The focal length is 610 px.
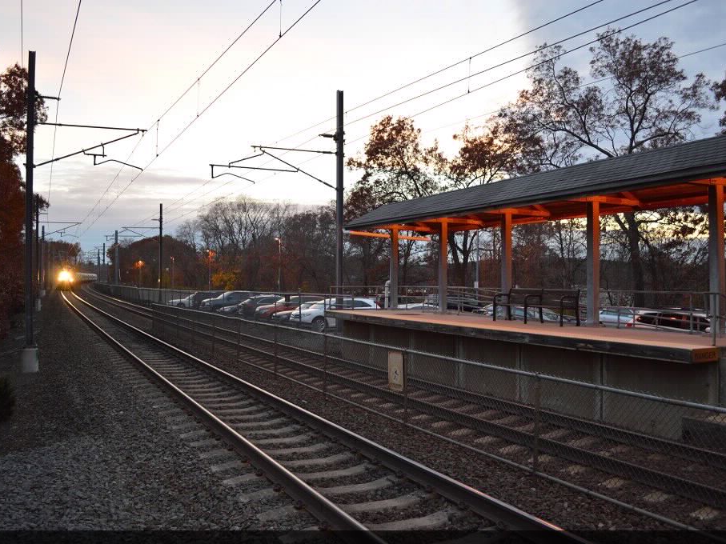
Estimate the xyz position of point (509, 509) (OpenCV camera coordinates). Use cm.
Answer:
(137, 221, 574)

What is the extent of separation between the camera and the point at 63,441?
9.02 m

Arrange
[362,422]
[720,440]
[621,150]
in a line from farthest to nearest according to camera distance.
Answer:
[621,150]
[362,422]
[720,440]

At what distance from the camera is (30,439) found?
935cm

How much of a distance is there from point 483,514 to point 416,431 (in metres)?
3.41

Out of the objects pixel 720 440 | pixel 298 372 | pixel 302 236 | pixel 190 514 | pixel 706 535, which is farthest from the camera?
pixel 302 236

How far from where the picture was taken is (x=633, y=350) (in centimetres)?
979

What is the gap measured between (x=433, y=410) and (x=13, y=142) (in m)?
24.6

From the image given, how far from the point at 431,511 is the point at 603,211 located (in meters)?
11.6

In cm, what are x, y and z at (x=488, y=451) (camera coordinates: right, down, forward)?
(166, 238, 815)

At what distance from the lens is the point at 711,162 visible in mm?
10198

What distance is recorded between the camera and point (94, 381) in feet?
47.0

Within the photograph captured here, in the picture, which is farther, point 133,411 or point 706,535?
point 133,411

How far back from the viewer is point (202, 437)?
9215mm

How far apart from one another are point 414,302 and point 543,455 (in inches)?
1002

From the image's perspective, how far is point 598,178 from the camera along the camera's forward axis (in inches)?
500

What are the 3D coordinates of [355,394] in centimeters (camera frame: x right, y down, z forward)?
(-15, 246, 1223)

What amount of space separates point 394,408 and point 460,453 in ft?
8.75

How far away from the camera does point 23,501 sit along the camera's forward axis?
6442mm

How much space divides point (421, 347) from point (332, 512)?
34.3ft

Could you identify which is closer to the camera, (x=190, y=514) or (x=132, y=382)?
(x=190, y=514)

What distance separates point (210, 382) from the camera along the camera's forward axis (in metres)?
14.1

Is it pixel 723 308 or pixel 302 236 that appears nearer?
pixel 723 308
